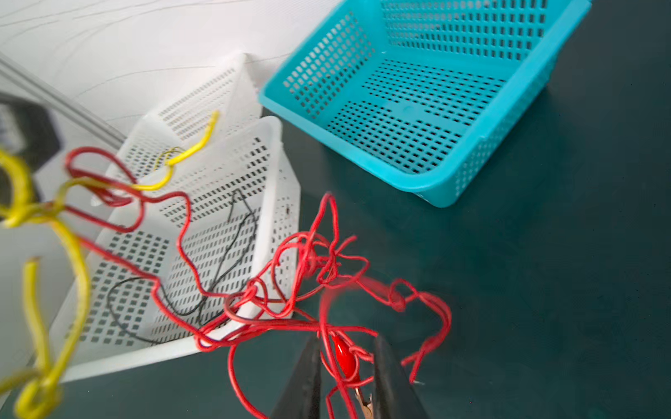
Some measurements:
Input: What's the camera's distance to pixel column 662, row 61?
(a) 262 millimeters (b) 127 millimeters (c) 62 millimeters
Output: a
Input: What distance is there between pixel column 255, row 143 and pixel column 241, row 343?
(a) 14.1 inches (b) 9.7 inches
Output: b
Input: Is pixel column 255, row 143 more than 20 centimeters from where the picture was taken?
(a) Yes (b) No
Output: a
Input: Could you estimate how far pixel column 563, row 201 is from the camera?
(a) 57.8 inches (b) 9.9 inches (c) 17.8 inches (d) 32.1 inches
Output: b
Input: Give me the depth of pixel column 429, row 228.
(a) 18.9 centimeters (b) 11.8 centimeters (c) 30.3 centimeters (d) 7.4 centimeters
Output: c
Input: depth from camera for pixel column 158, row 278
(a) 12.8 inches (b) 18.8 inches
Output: b
